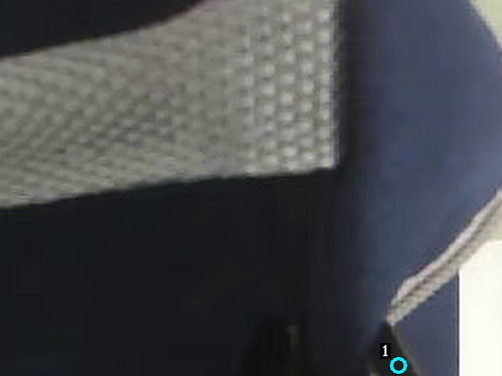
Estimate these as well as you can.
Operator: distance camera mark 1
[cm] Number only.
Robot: 10.1
